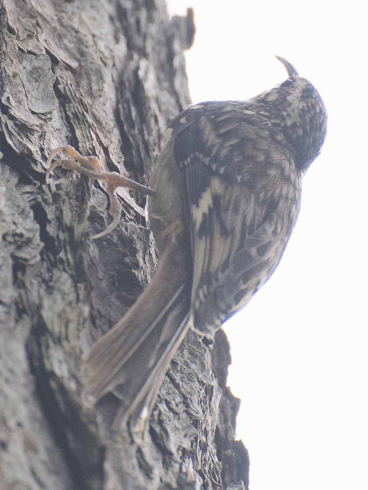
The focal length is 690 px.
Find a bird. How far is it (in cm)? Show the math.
Pixel: (205, 230)
Endpoints: (114, 429), (294, 68)
Span in the image = √((294 − 114)² + (429 − 68)²) = 403 px
Actual span ≈ 11.5 cm
Distance from the camera = focal length × actual span / span in the image = 690 × 11.5 / 403 = 19.7 cm
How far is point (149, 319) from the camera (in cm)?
15.9
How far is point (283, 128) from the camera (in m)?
0.231
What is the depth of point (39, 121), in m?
0.182
